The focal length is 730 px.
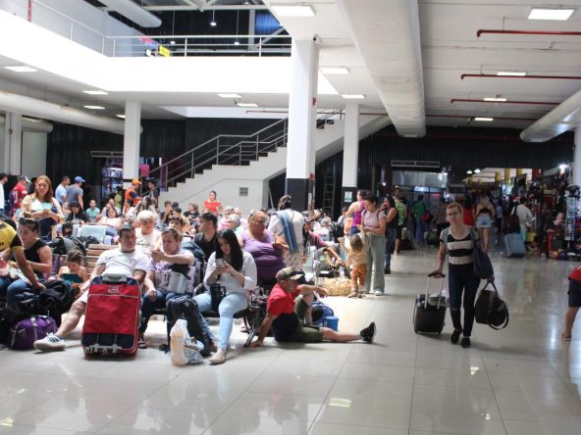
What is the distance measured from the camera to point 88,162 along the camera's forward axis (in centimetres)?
3036

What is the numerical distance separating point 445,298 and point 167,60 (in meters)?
14.8

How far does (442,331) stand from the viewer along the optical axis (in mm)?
8581

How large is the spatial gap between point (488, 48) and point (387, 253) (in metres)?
4.63

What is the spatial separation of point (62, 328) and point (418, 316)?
3.87m

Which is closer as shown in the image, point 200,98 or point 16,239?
point 16,239

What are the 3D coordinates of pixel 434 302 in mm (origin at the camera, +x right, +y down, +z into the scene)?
(1642, 970, 8338)

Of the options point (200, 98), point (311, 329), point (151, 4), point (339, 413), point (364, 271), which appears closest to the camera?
point (339, 413)

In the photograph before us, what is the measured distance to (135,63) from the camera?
21.4 m

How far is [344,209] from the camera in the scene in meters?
21.3

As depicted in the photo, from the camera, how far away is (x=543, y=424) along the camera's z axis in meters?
4.98

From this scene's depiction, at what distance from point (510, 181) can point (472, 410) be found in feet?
101

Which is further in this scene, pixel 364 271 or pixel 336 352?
pixel 364 271

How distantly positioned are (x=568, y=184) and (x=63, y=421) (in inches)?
836

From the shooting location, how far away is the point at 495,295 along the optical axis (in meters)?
7.78

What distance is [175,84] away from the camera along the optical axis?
2109 cm

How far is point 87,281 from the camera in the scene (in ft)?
25.5

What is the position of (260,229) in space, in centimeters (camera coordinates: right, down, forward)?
(-33, 13, 802)

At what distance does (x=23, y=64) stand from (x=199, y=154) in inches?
462

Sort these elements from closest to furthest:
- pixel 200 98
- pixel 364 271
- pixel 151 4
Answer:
pixel 364 271 → pixel 200 98 → pixel 151 4

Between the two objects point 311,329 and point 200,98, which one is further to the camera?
point 200,98

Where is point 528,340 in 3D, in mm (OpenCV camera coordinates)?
(2677, 1386, 8196)

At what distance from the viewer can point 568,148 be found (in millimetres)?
28112
